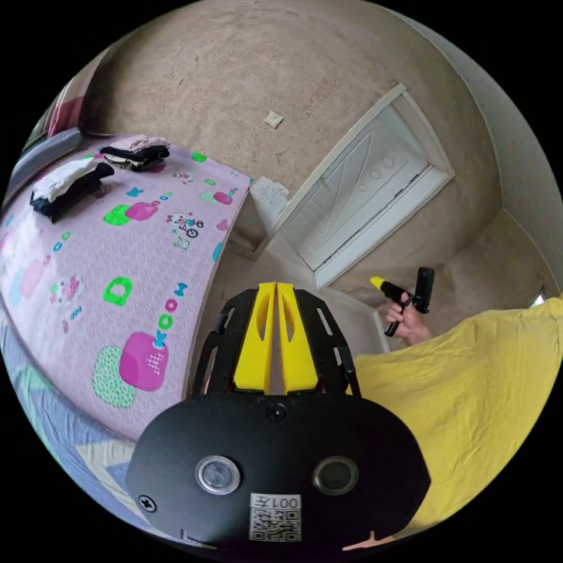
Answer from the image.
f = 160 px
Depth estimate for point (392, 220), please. 172.0 cm.
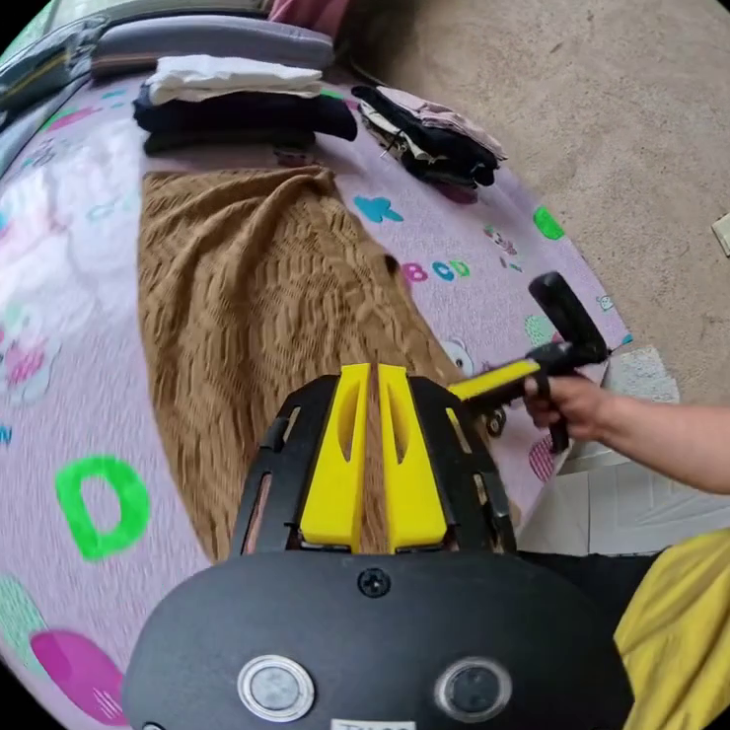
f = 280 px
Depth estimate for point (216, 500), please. 20.6 cm.
